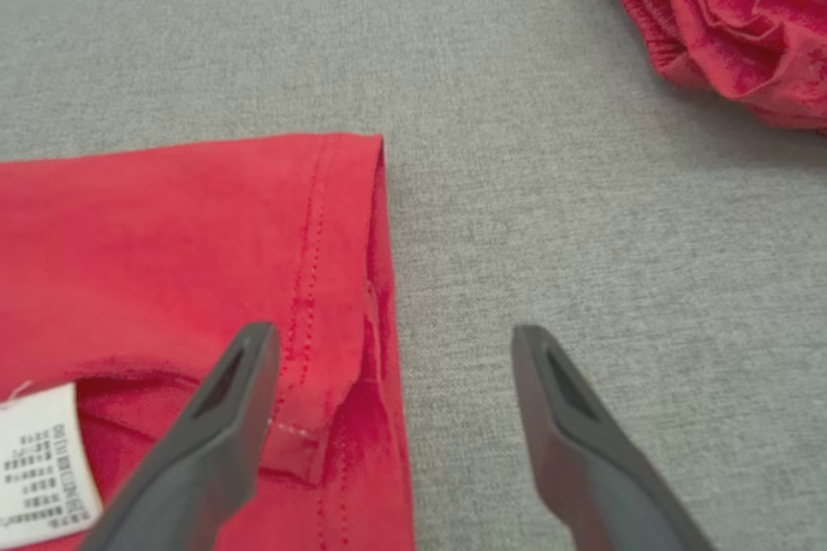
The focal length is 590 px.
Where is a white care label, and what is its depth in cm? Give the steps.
Position in the image: (39, 484)
Edge pixels: (13, 399), (45, 539)
Apparent size = √((45 − 13)² + (539 − 399)²) = 144 px
Physical size ≈ 3.1 cm
Depth = focal length × physical size / apparent size = 590 × 3.1 / 144 = 12.7 cm
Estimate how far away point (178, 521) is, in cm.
6.9
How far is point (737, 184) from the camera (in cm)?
17.6
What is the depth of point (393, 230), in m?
0.171
